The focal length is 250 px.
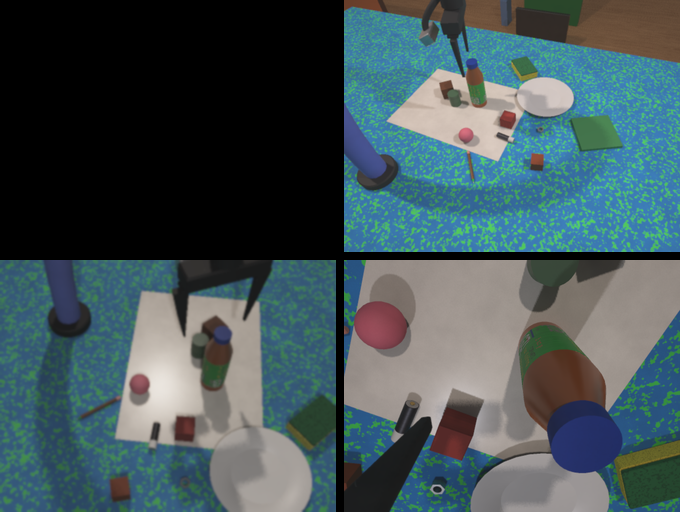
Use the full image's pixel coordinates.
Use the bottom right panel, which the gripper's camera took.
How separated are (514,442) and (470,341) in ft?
0.416

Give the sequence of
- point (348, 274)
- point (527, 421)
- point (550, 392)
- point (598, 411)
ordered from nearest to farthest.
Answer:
point (598, 411) < point (550, 392) < point (348, 274) < point (527, 421)

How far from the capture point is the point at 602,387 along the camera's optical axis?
13.3 cm

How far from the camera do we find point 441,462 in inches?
11.90

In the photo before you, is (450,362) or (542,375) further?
(450,362)

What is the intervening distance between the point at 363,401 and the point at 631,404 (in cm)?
28.7

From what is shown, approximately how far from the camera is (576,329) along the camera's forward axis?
0.236 metres

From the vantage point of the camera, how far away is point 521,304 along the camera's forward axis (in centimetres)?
22.6

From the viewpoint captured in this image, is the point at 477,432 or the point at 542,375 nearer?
the point at 542,375

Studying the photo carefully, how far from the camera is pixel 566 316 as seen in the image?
9.09 inches

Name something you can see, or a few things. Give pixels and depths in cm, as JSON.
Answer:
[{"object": "nut", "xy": [439, 484], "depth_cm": 30.6}, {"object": "plate", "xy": [538, 488], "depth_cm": 31.5}, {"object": "cylinder", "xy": [552, 271], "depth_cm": 17.5}, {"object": "sponge", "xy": [650, 474], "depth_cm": 27.6}, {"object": "cube", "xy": [454, 433], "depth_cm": 24.3}, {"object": "battery", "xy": [405, 419], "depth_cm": 25.9}]

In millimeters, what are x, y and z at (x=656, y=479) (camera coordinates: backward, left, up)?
(-279, -161, -105)

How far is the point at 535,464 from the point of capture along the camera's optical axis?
0.950 ft

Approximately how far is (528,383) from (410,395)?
168mm

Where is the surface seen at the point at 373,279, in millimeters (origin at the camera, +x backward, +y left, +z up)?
(-217, 119, 92)

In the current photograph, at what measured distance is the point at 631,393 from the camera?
265 millimetres

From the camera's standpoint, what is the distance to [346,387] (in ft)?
0.850

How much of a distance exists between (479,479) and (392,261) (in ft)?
0.826
